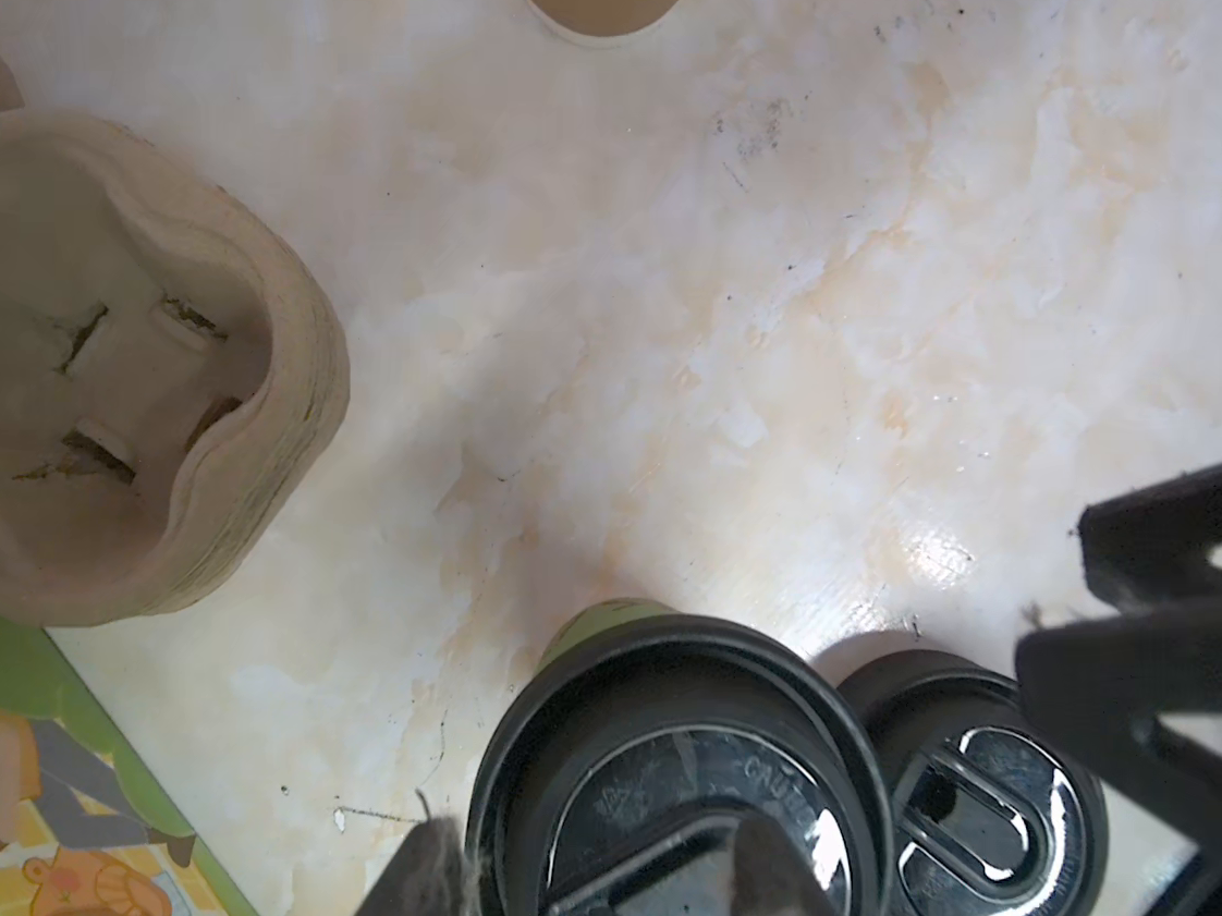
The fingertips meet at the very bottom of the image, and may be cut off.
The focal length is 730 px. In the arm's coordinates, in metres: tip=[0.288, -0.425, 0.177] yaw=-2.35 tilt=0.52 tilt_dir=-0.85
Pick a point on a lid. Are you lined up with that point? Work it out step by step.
Lid: pixel (618, 880)
Spot straight below the gripper: (572, 750)
Offset right in the image ≈ 0.008 m
Offset up in the image ≈ -0.022 m
Image right, in the arm's axes = (cos(yaw), sin(yaw)) = (cos(-2.35), sin(-2.35)) = (-0.703, -0.711)
Image up, in the arm's axes = (-sin(yaw), cos(yaw)) = (0.711, -0.703)
Move = offset right × image right + offset up × image up = 0.008 × (-0.703, -0.711) + (-0.022) × (0.711, -0.703) = (-0.021, 0.010) m
New position = tip + move = (0.288, -0.425) + (-0.021, 0.010) = (0.267, -0.415) m
Distance to move = √((-0.021)² + 0.010²) = 0.023 m
Lined up (within 0.02 m)? 0.023 ≥ 0.02, so no
